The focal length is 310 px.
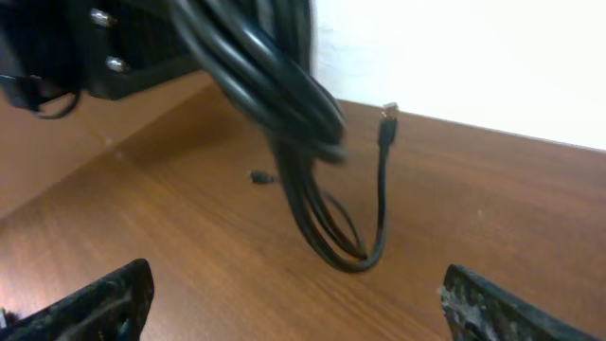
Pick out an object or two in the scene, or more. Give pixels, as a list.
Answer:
- cables (317, 205)

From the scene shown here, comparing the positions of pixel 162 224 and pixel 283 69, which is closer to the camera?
pixel 283 69

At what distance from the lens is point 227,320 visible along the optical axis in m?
0.41

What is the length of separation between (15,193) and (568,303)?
1.09 metres

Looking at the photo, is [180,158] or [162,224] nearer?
[162,224]

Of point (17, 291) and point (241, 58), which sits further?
point (17, 291)

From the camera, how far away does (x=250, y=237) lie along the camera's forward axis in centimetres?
51.4

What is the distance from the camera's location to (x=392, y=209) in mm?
484

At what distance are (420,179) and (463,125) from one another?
0.17 metres

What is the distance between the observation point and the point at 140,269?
0.09 m

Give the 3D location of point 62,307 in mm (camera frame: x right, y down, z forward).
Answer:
(-51, 29, 65)

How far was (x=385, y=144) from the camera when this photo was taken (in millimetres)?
601

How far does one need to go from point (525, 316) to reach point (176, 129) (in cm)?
91.6

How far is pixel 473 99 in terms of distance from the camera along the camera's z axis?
21.52 inches

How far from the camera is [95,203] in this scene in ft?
2.30

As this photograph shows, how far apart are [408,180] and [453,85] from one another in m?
0.20

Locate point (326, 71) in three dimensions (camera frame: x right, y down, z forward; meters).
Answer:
(0.062, -0.235, 0.741)

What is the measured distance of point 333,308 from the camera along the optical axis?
0.39m
